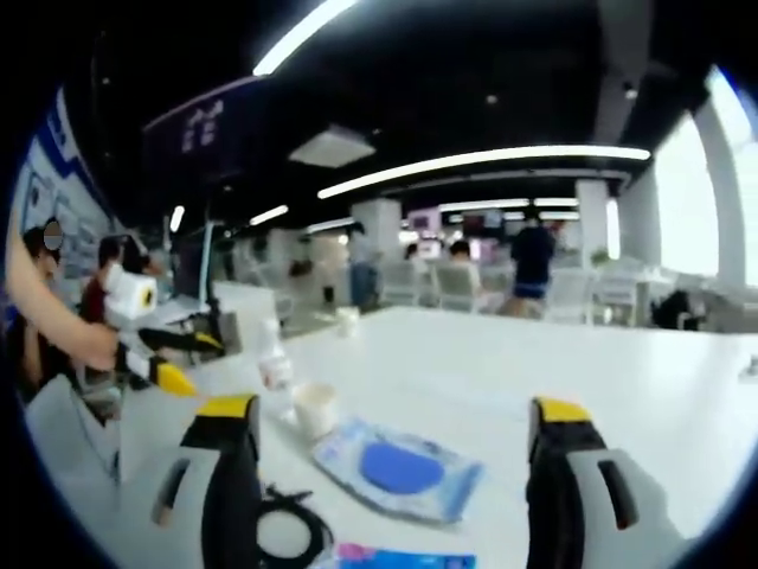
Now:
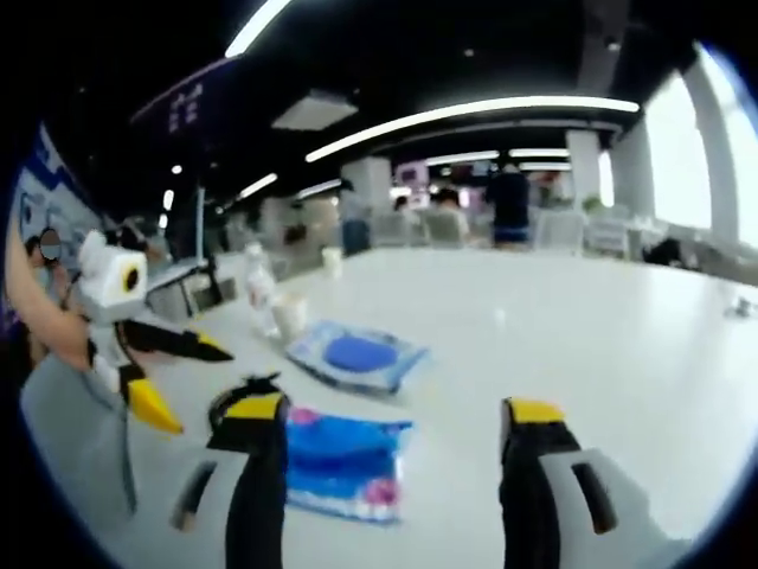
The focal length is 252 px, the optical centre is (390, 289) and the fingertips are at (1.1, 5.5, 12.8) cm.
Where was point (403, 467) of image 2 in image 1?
out of view
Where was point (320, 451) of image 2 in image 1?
out of view
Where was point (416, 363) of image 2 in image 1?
[472, 487]
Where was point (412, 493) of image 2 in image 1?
out of view
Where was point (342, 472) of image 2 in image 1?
out of view
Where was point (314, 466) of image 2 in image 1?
out of view
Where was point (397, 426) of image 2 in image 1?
[459, 560]
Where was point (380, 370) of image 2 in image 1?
[429, 492]
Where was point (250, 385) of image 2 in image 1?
[276, 501]
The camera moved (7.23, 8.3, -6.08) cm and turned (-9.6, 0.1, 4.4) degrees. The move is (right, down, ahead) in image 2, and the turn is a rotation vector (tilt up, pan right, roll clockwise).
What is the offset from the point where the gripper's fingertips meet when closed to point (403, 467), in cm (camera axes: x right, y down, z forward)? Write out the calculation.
Same point in image 1: out of view, so can't triangulate
Depth by eye ≈ 17.6 cm
Right of the camera ≈ 1.1 cm
Down from the camera ≈ 15.2 cm
Offset = (right, down, depth) - fingertips = (1.1, 15.2, 17.6) - (1.1, 5.5, 12.8) = (0.0, 9.7, 4.8) cm
Between the fingers? no
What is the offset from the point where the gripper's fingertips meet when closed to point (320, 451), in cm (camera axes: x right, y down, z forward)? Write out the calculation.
Same point in image 1: out of view, so can't triangulate
Depth by eye ≈ 17.9 cm
Right of the camera ≈ -6.1 cm
Down from the camera ≈ 14.0 cm
Offset = (right, down, depth) - fingertips = (-6.1, 14.0, 17.9) - (1.1, 5.5, 12.8) = (-7.2, 8.5, 5.1) cm
Between the fingers? no
